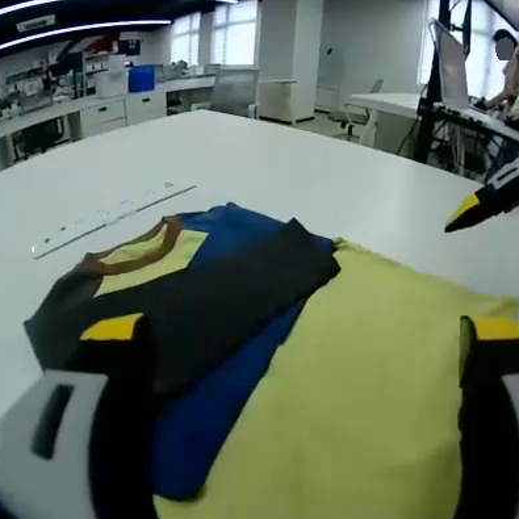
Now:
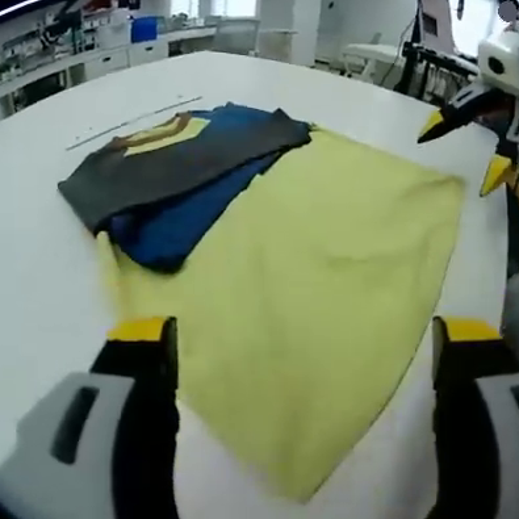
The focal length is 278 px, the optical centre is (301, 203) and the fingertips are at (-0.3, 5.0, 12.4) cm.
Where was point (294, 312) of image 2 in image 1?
out of view
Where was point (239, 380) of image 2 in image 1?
out of view
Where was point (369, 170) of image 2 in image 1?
[415, 312]
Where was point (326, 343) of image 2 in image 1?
out of view
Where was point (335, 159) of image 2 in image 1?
[370, 296]
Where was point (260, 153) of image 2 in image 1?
[279, 304]
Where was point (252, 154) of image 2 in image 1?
[269, 308]
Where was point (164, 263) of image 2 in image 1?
[178, 492]
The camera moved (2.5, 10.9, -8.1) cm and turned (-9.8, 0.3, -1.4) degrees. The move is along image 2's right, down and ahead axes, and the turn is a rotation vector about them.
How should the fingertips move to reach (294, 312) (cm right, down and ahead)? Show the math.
In image 1: out of view, so can't triangulate
Estimated depth ≈ 17.7 cm
Right of the camera ≈ -0.4 cm
Down from the camera ≈ 7.3 cm
From the fingertips = (right, down, depth) - fingertips = (-0.4, 7.3, 17.7) - (-0.3, 5.0, 12.4) = (-0.1, 2.3, 5.3) cm
Between the fingers? no
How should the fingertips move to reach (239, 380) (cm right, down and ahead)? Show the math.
In image 1: out of view, so can't triangulate
Estimated depth ≈ 13.5 cm
Right of the camera ≈ -3.6 cm
Down from the camera ≈ 10.3 cm
From the fingertips = (right, down, depth) - fingertips = (-3.6, 10.3, 13.5) - (-0.3, 5.0, 12.4) = (-3.3, 5.3, 1.1) cm
Between the fingers? no
